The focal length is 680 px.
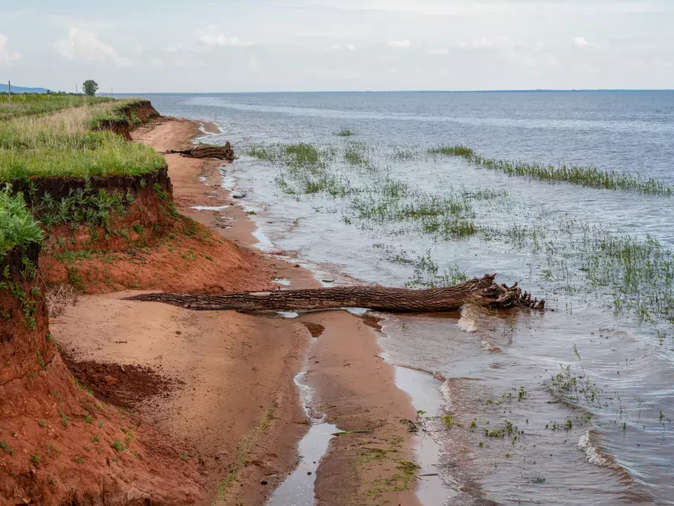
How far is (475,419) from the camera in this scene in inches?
387

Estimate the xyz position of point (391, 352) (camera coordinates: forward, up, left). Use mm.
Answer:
(12466, -1815, -990)

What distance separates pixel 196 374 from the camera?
33.6ft

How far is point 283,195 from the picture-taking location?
31020 mm

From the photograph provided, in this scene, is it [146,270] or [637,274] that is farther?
[637,274]

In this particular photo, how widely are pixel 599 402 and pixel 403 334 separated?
13.4ft

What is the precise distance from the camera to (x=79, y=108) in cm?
3853

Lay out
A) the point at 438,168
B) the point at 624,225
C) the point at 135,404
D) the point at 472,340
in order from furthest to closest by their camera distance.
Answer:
the point at 438,168, the point at 624,225, the point at 472,340, the point at 135,404

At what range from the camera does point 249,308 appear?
44.9 ft

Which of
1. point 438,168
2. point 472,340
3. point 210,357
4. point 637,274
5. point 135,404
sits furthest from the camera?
point 438,168

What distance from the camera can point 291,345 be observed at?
12.5 metres

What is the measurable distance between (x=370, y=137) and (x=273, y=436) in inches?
2586

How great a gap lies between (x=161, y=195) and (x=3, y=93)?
217ft

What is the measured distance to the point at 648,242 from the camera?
857 inches

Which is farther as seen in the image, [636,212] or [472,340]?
[636,212]

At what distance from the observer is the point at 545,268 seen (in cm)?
1924

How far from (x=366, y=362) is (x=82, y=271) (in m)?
5.58

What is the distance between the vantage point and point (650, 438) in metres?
9.56

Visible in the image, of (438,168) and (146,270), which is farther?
(438,168)

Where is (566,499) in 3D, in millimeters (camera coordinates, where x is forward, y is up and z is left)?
(7852, -2833, -2634)

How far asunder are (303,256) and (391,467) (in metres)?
11.8

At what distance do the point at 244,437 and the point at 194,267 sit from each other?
22.5ft

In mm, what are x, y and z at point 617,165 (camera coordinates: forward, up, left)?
(46603, 5946, -19114)
